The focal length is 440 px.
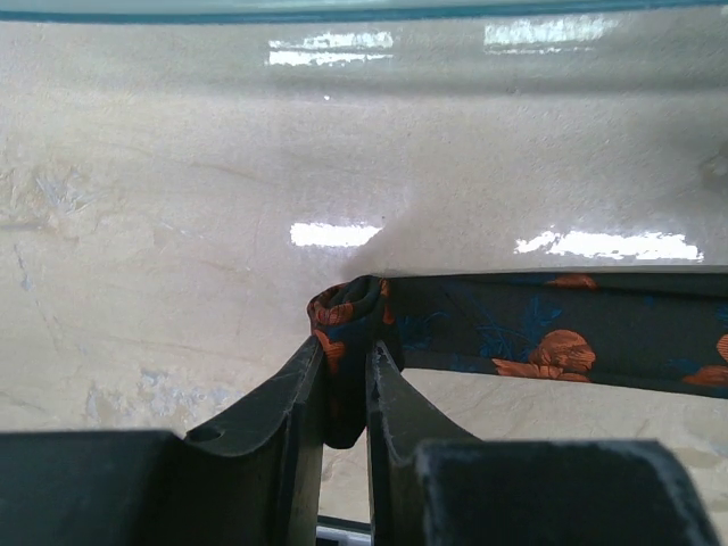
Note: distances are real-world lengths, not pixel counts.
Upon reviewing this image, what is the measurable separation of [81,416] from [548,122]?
288mm

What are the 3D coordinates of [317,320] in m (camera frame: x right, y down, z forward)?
(-0.016, 0.013, 0.134)

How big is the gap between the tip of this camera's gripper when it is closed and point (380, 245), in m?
0.051

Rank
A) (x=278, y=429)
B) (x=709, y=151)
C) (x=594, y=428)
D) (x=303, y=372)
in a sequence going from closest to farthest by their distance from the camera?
(x=278, y=429), (x=303, y=372), (x=709, y=151), (x=594, y=428)

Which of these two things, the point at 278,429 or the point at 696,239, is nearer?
the point at 278,429

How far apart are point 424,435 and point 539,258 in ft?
0.380

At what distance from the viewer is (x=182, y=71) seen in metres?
0.174

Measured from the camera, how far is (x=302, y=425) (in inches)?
3.26

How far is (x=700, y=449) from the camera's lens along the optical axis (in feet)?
0.595

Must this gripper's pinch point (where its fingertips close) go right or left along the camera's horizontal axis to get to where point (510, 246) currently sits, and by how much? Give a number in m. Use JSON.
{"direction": "right", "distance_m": 0.061}

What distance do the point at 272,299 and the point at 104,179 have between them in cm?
9.4

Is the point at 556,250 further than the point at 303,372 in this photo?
Yes

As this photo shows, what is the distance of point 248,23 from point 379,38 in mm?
50

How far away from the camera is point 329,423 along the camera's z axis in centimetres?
12.7

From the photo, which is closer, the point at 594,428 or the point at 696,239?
the point at 696,239

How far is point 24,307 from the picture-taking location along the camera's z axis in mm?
237

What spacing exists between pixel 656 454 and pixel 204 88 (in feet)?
0.620

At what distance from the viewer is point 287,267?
0.194 meters

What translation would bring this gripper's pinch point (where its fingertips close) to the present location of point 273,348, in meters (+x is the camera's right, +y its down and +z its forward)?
(-0.038, 0.010, 0.062)

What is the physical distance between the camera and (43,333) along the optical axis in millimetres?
241

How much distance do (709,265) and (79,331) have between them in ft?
0.950

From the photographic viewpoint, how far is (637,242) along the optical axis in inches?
6.28

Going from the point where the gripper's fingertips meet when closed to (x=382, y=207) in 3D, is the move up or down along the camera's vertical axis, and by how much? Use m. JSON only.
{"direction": "up", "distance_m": 0.052}

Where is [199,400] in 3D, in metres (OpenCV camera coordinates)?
(-0.091, 0.065, 0.232)

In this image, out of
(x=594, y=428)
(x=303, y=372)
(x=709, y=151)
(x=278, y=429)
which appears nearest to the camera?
(x=278, y=429)

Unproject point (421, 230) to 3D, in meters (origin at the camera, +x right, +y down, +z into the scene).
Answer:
(0.020, -0.018, 0.175)

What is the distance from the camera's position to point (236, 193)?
0.188 meters
